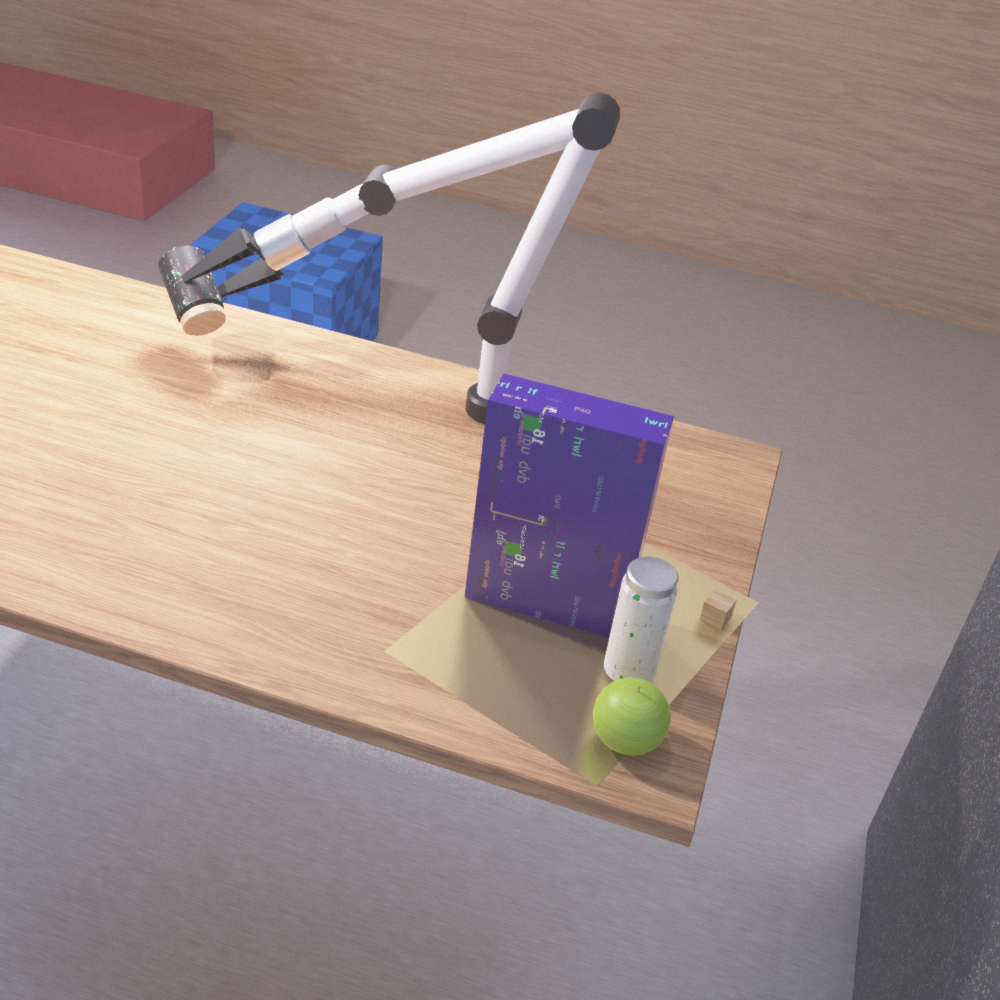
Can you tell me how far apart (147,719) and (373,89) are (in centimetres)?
248.3

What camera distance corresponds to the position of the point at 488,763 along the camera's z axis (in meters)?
1.27

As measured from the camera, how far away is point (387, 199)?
1.69 meters

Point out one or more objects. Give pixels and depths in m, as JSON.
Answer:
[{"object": "box", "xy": [562, 501], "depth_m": 1.339}]

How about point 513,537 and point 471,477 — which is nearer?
point 513,537

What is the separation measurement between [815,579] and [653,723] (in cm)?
157.5

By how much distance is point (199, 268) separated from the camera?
1.71 m

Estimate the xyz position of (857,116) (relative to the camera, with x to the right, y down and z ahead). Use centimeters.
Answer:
(102.9, -110.3, 352.1)

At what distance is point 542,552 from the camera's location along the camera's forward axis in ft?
4.56

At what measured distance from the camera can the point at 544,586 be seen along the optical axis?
55.80 inches

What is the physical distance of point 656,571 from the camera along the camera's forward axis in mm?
1305

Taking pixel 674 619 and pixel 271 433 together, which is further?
pixel 271 433

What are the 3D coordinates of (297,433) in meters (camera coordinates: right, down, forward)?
(-0.280, -0.092, 1.690)

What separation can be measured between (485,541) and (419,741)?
248 millimetres

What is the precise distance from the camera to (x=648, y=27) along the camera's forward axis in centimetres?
357.9

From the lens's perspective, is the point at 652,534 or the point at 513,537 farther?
the point at 652,534

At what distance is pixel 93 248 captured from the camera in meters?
3.57

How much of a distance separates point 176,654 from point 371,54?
302.8 centimetres
